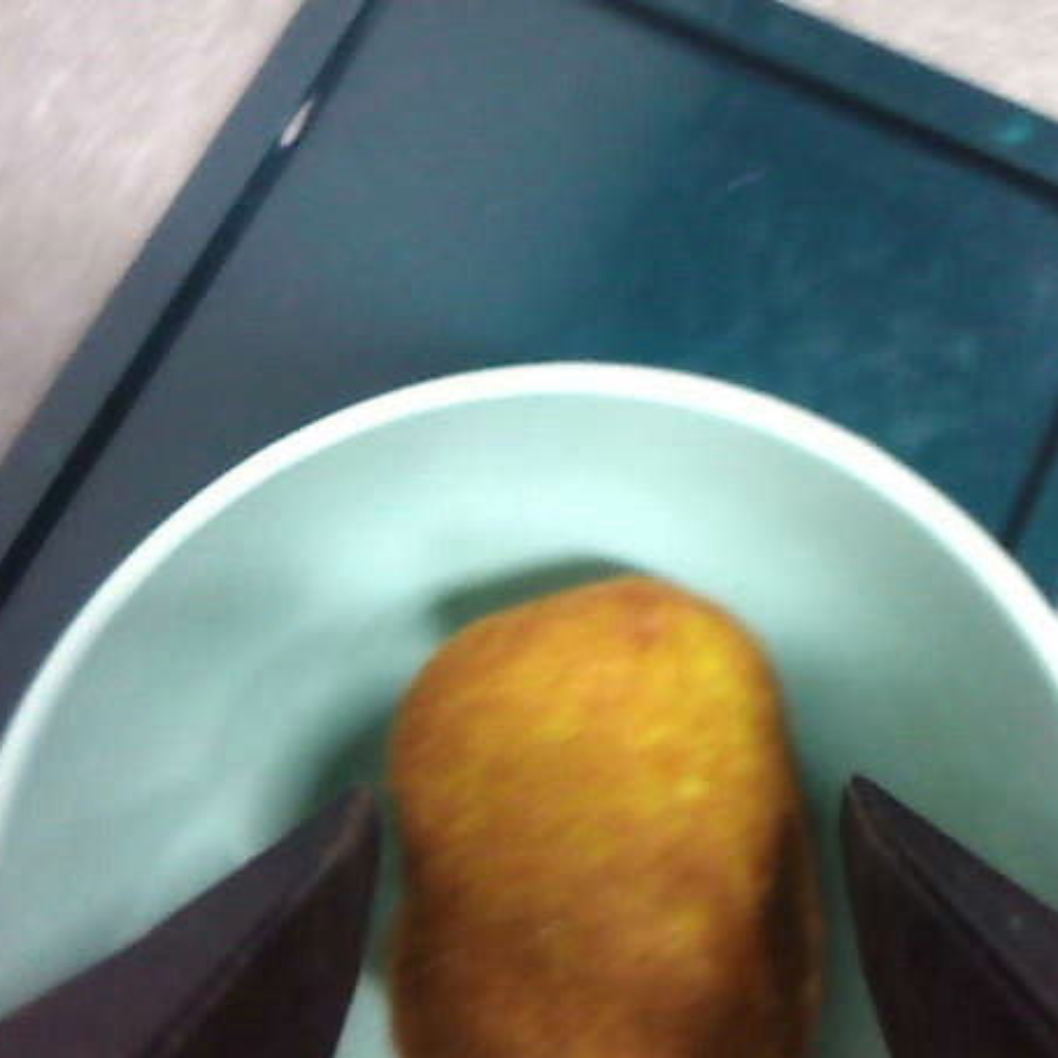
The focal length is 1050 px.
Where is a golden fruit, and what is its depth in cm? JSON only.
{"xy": [603, 849], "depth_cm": 12.0}
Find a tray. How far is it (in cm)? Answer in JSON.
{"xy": [622, 210], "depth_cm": 19.0}
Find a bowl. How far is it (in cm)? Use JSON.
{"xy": [229, 675], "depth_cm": 13.7}
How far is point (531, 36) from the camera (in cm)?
19.9
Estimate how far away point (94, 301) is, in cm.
19.0
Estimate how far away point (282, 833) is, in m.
0.156
